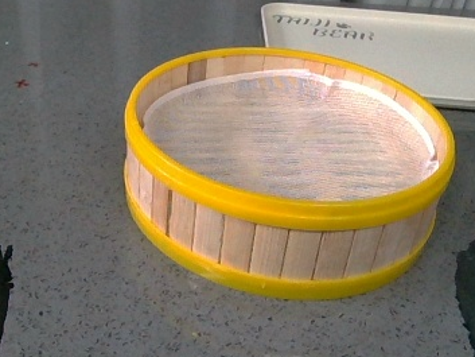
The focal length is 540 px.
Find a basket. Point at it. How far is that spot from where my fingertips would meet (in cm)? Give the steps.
Where the fingertips would meet: pixel (226, 270), depth ≈ 10.2 cm
Basket: pixel (289, 209), depth ≈ 27.3 cm
Forward = object depth - fingertip depth = 27.3 - 10.2 = 17.1 cm
Right of the fingertips ≈ 4.7 cm
Down from the fingertips ≈ 0.5 cm
Straight-line distance = sqrt(forward^2 + right^2 + down^2) = sqrt(17.1^2 + 4.7^2 + 0.5^2) = 17.7 cm
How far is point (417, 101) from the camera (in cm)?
38.7
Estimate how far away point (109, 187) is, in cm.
38.6
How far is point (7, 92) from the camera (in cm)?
50.5
